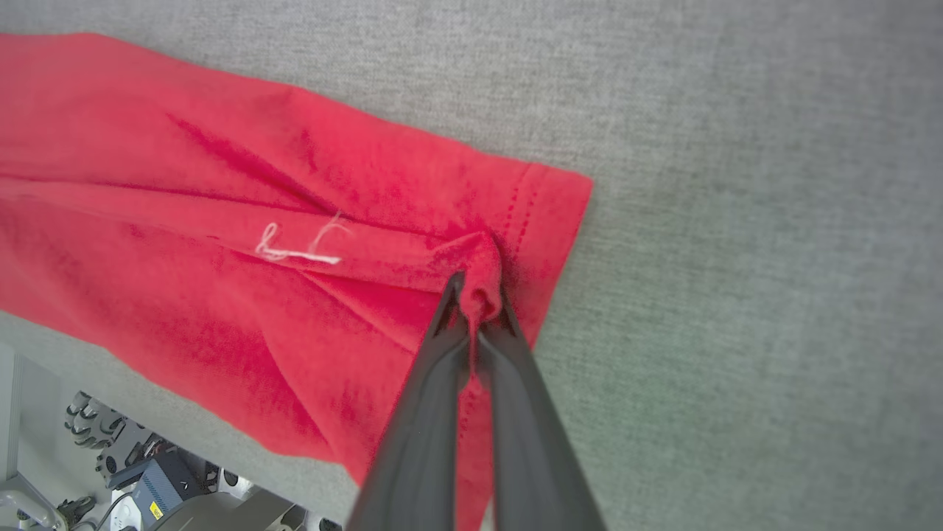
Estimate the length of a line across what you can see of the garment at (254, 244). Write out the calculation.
Actual span ≈ 12.4 cm
Endpoints: (205, 408), (302, 90)
Apparent span = √((302 - 205)² + (408 - 90)²) = 332 px
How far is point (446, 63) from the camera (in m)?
0.108
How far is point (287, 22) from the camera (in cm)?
12.2
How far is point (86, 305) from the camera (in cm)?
15.0
